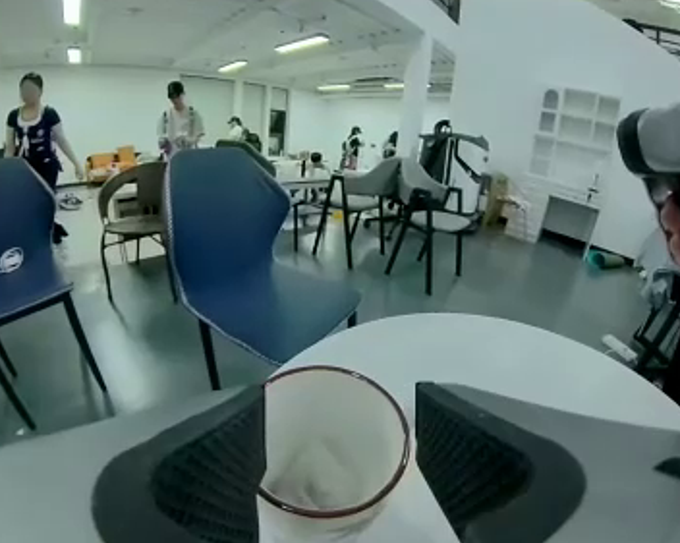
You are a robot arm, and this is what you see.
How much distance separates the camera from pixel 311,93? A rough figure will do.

6.37 meters from the camera.

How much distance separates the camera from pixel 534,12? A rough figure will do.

3.15 meters from the camera.

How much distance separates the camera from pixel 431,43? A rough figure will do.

3.85 meters from the camera.

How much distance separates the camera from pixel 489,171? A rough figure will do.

4.46 meters from the camera.

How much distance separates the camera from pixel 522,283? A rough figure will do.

2.59 meters from the camera.

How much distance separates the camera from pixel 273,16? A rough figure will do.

3.83 meters from the camera.

